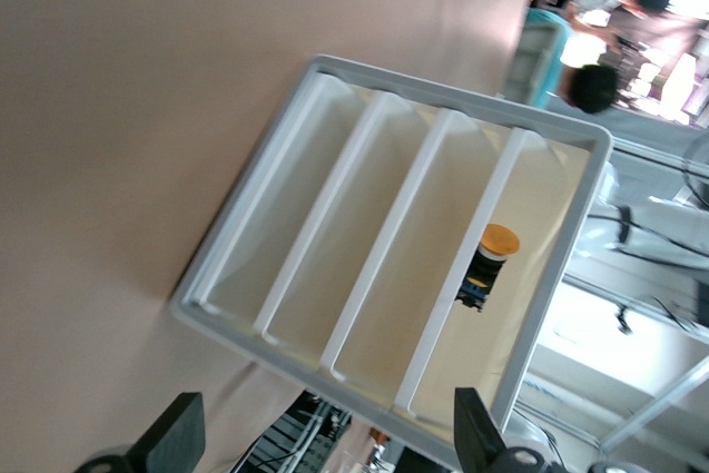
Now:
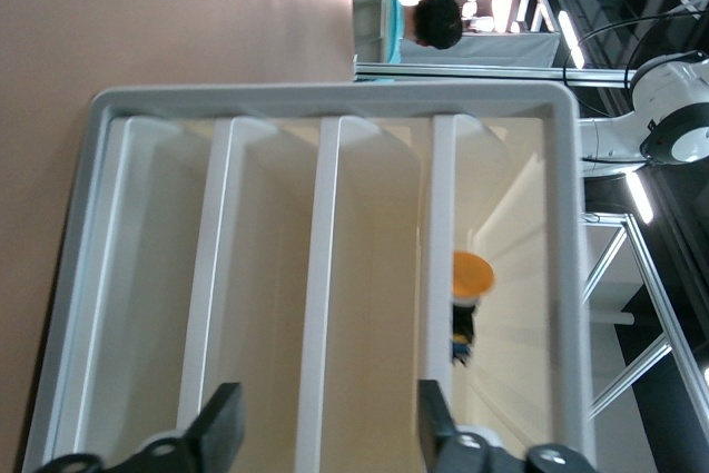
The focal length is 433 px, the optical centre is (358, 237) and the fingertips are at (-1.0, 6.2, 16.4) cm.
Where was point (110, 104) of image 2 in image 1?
[318, 62]
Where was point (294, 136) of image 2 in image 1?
[420, 117]
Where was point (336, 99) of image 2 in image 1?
[455, 98]
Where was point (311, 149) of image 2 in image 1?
[426, 129]
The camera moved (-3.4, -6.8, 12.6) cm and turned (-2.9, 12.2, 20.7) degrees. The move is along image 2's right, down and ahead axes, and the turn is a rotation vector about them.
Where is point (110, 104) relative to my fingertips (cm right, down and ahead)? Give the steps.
In image 1: (318, 62)
Lens distortion: small
Corrected for the turn = (318, 62) rotated by (2.9, -12.2, -20.7) degrees = (152, 70)
Parallax in x = 152 - 110 = 42 px
Pixels from centre = 152 - 358 = -206 px
Depth = (focal length · move right - pixels from centre · move ahead) / parallax = (433 · (-3.4) - (-206) · 12.6) / 42 = (-1472.2 - (-2595.6)) / 42 = 1123.4 / 42 = 26.7 cm
Right of the camera ≈ -15.5 cm
Down from the camera ≈ -8.3 cm
Offset = (right, down, depth) - fingertips = (-15.5, -8.3, 26.7) - (-1.0, 6.2, 16.4) = (-14.5, -14.5, 10.3) cm
Between the fingers? no
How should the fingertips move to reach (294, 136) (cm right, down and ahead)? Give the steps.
In image 1: (420, 117)
Lens distortion: small
Corrected for the turn = (420, 117) rotated by (2.9, -12.2, -20.7) degrees = (278, 95)
Parallax in y = 95 - 136 = -41 px
Pixels from centre = 95 - 237 = -142 px
Depth = (focal length · move down - pixels from centre · move ahead) / parallax = (433 · (-6.8) - (-142) · 12.6) / (-41) = (-2944.4 - (-1789.2)) / (-41) = -1155.2 / (-41) = 28.2 cm
Right of the camera = (x - centre x) · depth / focal length = (294 - 358) · 28.2 / 433 = -4.2 cm
Down from the camera = (y - centre y) · depth / focal length = (136 - 237) · 28.2 / 433 = -6.6 cm
Offset = (right, down, depth) - fingertips = (-4.2, -6.6, 28.2) - (-1.0, 6.2, 16.4) = (-3.2, -12.8, 11.8) cm
Between the fingers? no
